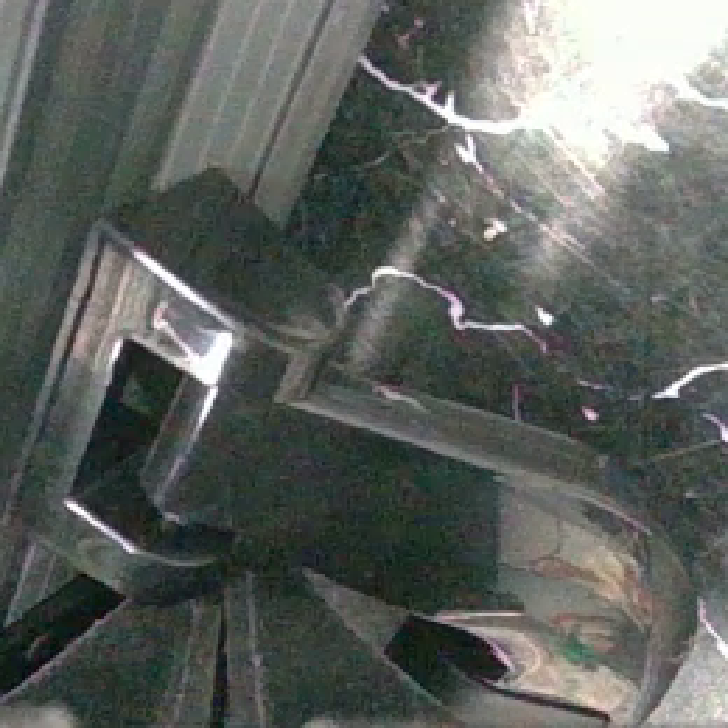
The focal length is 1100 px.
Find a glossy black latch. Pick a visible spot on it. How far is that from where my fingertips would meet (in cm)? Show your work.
Where the fingertips would meet: at (225, 532), depth ≈ 14.9 cm
Glossy black latch: at (208, 446), depth ≈ 9.5 cm
Ahead = object depth - fingertip depth = 9.5 - 14.9 = -5.4 cm
Right of the fingertips ≈ -0.1 cm
Down from the fingertips ≈ -1.5 cm
Straight-line distance = √(ahead² + right² + down²) = √((-5.4)² + (-0.1)² + (-1.5)²) = 5.6 cm
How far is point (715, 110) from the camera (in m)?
0.099
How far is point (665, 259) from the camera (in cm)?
10.7
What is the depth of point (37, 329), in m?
0.086
